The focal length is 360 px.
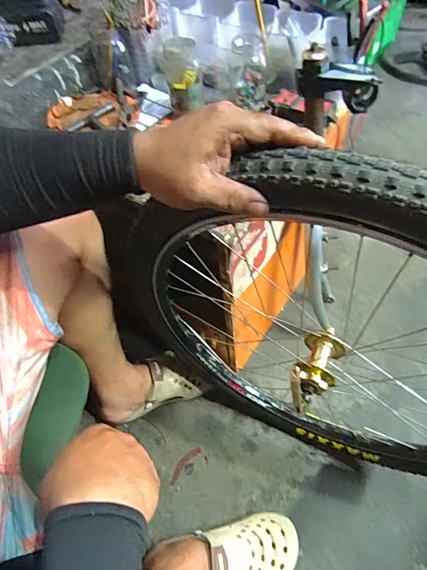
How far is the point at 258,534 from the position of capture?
0.618 metres

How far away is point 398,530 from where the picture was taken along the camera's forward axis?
646mm

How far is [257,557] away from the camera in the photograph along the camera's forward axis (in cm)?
60.0

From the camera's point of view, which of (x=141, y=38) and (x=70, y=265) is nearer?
(x=70, y=265)

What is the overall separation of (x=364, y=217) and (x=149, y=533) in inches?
28.29

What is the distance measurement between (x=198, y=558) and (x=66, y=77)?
86.9 centimetres

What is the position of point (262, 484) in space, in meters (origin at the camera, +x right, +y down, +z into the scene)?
(0.107, 0.429, 0.726)

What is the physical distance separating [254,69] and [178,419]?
2.360 feet

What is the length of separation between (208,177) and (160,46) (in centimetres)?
53.9

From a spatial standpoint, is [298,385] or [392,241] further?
[298,385]

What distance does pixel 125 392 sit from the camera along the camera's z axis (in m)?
0.747

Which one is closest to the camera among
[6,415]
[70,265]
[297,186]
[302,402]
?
[297,186]

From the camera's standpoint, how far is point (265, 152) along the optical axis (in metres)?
0.320

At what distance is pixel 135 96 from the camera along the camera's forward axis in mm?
735

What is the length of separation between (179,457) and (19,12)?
2.967 feet

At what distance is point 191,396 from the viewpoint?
0.832 metres

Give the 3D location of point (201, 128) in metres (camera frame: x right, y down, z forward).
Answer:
(-0.008, -0.123, 0.307)

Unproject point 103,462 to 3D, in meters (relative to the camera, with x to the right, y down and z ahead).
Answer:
(-0.088, 0.146, 0.286)

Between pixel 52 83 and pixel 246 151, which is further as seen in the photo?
pixel 52 83

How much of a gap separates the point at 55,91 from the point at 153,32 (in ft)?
0.686

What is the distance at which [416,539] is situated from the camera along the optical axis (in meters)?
0.638

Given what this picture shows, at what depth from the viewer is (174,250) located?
49.6 centimetres

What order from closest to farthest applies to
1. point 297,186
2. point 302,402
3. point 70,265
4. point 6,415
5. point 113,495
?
point 113,495
point 297,186
point 6,415
point 302,402
point 70,265
